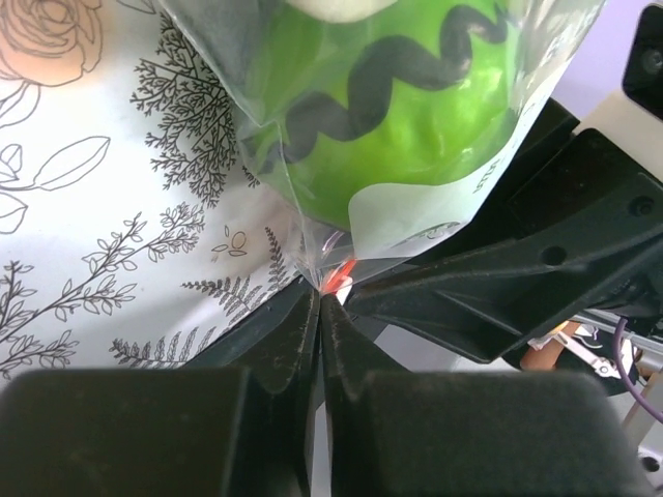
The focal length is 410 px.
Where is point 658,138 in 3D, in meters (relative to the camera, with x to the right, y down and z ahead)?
(0.137, -0.047, 0.165)

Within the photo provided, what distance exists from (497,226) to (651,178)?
6.3 centimetres

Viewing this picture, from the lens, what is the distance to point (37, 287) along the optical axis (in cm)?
9.9

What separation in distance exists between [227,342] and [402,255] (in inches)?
3.55

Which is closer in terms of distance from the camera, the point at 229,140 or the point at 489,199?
the point at 229,140

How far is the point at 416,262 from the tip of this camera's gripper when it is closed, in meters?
0.081

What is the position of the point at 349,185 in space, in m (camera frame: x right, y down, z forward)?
(0.006, -0.016, 0.099)

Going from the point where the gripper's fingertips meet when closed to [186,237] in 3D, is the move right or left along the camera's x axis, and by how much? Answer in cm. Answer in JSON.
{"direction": "left", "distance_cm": 4.4}

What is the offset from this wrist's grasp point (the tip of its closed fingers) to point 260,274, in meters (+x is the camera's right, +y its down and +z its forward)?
(-0.026, -0.008, 0.026)

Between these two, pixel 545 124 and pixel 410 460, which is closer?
pixel 410 460

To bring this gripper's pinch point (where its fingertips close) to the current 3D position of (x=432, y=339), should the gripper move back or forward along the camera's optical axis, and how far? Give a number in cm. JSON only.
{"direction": "forward", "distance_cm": 3.4}

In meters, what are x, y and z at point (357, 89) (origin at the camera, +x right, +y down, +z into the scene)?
(0.007, -0.035, 0.086)

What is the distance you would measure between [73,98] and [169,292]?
0.066m

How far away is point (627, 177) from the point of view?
0.523ft

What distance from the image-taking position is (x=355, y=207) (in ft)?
0.342

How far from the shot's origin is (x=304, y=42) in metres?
0.088

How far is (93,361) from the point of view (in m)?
0.120

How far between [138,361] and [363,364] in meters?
0.088

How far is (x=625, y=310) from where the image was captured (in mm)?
226

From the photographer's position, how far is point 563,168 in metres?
0.180

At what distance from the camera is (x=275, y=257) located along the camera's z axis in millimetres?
180

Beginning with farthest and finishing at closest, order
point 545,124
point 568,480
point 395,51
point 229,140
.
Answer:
point 545,124 → point 229,140 → point 395,51 → point 568,480

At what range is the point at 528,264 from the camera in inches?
6.11

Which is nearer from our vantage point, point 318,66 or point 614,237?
point 318,66

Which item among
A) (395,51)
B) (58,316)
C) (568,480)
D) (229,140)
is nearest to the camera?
(568,480)

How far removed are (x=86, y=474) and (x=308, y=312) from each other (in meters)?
0.091

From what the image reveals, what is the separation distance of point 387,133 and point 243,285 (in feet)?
0.330
